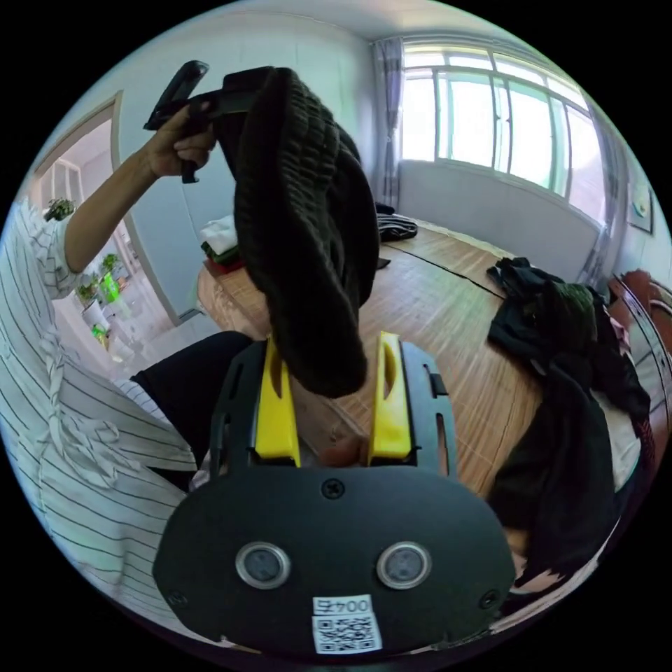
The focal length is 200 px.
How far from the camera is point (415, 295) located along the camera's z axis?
656 mm

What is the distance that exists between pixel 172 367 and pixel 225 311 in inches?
15.07

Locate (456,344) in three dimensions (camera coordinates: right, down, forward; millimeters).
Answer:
(349, 8, 489)

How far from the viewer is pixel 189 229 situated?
132.0 cm

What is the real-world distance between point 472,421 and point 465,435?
3.9cm

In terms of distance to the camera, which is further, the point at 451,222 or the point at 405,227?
the point at 451,222

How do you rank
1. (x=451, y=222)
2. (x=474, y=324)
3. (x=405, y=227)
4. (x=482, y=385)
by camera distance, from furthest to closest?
1. (x=451, y=222)
2. (x=405, y=227)
3. (x=474, y=324)
4. (x=482, y=385)

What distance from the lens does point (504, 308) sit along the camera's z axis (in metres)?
0.57

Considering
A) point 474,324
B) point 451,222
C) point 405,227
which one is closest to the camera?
point 474,324

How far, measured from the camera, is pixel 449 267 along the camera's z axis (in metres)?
0.84

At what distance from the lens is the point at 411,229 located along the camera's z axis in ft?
3.56

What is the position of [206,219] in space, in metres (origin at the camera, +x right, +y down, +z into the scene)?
(-1.156, -1.118, 1.373)

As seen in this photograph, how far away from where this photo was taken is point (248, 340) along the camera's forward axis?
542mm

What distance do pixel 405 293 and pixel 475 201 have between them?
7.456 feet

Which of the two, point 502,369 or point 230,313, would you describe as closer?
point 502,369

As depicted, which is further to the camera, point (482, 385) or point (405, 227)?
point (405, 227)

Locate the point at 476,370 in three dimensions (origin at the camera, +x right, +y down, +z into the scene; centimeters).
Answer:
(37.1, 7.4, 42.5)

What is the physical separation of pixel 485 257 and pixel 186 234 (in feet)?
7.81

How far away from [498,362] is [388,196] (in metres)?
2.95

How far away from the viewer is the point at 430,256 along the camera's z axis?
924 millimetres

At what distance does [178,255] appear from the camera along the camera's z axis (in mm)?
1395

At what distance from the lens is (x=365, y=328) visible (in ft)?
1.78

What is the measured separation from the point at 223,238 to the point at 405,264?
89.0 centimetres
